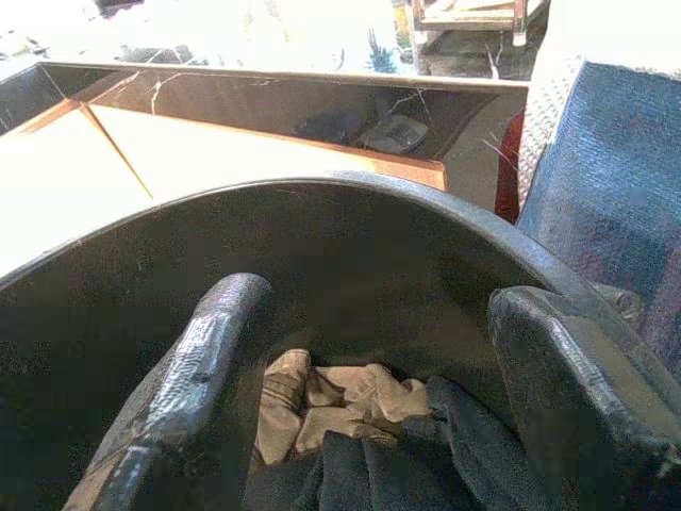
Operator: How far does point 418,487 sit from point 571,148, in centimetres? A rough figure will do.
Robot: 24 centimetres.
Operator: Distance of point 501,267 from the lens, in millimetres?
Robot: 140 millimetres.
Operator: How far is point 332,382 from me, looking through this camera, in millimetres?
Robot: 296 millimetres.
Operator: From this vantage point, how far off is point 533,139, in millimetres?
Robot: 353 millimetres.
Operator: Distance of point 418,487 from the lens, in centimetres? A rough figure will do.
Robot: 19 centimetres.
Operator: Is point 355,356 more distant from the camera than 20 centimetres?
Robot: Yep.
